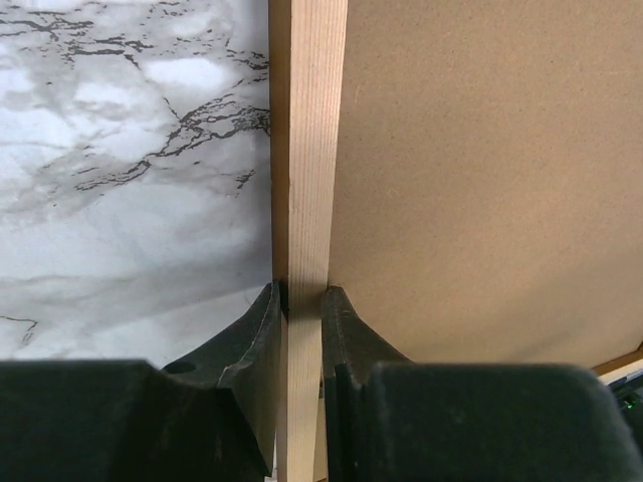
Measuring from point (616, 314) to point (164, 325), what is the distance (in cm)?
30.4

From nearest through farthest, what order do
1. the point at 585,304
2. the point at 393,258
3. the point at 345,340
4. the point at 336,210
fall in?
the point at 345,340 < the point at 336,210 < the point at 393,258 < the point at 585,304

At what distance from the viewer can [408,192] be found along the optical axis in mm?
143

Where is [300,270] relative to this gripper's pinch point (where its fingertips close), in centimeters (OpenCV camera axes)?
(-0.2, -1.0, -1.5)

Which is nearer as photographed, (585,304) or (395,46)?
(395,46)

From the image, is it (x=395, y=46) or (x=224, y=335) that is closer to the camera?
(x=224, y=335)

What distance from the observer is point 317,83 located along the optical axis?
105 mm

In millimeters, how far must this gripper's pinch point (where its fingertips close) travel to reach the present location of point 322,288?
10

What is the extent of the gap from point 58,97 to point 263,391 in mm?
90

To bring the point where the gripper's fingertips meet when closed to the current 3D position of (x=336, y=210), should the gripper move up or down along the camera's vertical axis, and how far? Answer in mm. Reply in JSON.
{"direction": "up", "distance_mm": 31}

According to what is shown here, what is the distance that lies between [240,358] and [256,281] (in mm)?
77

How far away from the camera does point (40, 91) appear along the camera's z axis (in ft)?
0.319

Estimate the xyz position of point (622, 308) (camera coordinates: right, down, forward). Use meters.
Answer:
(0.215, 0.046, 0.281)

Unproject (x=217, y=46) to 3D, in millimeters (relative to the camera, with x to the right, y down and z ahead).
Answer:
(-29, -55, 107)

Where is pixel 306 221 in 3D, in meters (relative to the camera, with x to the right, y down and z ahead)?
(-0.005, -0.008, 0.125)

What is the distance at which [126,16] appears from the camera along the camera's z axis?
96 mm

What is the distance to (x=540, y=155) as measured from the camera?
160 mm

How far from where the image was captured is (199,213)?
0.429 feet

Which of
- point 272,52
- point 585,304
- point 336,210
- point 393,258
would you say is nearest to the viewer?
point 272,52

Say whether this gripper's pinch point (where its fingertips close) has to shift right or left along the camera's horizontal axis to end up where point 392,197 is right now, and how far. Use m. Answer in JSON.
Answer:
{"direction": "right", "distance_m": 0.031}

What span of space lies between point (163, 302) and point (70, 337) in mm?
33

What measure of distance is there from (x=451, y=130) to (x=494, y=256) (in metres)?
0.076

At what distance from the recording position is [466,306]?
19.9cm

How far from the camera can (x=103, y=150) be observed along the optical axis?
0.110 metres

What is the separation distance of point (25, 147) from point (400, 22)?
0.352 ft

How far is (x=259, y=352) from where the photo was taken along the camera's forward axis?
0.275 ft

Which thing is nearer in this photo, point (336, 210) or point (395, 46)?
point (395, 46)
